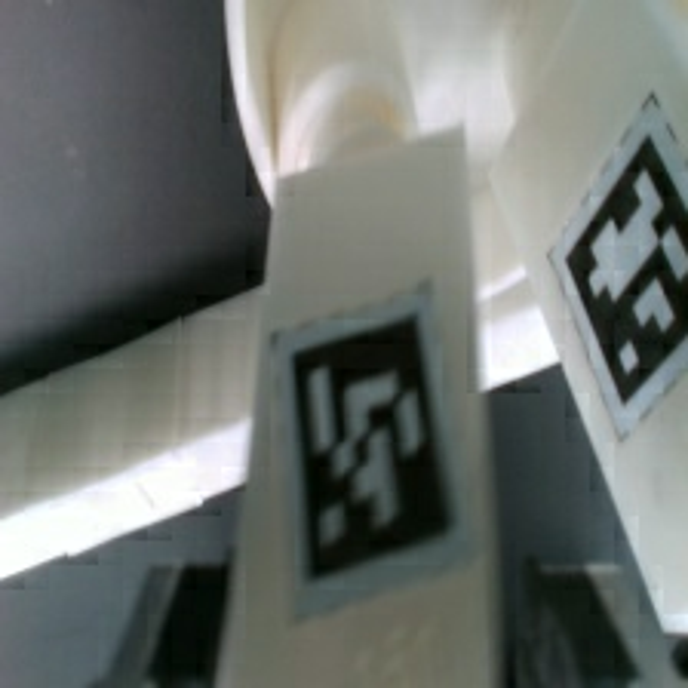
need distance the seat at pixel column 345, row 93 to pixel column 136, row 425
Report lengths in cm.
10.0 centimeters

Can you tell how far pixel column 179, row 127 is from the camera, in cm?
13.6 centimeters

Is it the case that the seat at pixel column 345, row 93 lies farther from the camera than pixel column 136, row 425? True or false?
false

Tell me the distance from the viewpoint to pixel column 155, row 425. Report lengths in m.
0.158 meters

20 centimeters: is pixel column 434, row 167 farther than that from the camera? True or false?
false

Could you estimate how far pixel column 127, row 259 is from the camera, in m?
0.157 meters

